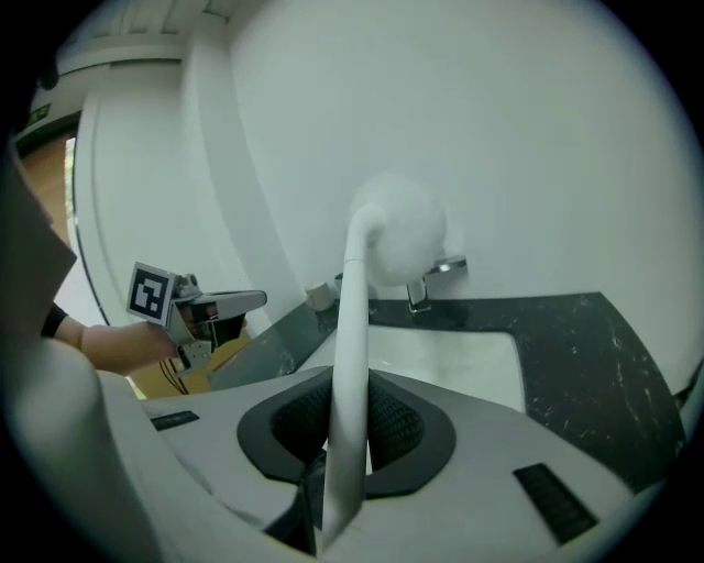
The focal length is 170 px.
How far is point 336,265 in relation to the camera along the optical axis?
23.98 inches

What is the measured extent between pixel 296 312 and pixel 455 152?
761 mm

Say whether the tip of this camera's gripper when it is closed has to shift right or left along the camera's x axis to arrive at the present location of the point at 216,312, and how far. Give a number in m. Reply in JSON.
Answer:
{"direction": "left", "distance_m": 0.169}

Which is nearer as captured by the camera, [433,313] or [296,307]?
[433,313]

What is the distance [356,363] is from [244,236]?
698 mm

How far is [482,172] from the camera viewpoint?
27.8 cm

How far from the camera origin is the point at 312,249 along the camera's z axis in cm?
62.6

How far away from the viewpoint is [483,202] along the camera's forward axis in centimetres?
30.7

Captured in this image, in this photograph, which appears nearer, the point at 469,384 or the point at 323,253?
the point at 469,384

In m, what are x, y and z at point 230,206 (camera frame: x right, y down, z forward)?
(-0.488, -0.296, 0.536)

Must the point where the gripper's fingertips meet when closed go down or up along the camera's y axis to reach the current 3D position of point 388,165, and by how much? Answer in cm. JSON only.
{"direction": "up", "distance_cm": 35.4}

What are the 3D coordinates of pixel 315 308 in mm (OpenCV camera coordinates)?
(-149, 106, 626)

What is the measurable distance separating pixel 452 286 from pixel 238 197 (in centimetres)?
83.8

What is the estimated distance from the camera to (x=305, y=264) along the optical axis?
0.68m

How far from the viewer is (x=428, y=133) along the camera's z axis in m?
0.29

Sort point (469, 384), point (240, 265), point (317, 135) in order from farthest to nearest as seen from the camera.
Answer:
point (240, 265)
point (317, 135)
point (469, 384)

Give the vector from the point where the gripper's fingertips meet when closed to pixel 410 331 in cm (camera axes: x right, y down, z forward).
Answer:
(15.4, 7.8, 30.1)

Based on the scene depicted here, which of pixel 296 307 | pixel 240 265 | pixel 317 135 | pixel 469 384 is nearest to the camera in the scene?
pixel 469 384

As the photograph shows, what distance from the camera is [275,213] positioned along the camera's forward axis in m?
0.64

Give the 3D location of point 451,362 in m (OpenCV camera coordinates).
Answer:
(0.199, 0.166, 0.291)

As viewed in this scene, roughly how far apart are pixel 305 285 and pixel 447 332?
0.60 meters

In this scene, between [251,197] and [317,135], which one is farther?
[251,197]

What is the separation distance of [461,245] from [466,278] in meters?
0.09

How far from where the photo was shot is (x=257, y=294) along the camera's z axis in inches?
8.80

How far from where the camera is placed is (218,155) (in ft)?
1.53

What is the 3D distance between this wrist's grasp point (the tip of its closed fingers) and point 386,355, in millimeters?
302

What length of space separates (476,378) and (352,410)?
0.29 meters
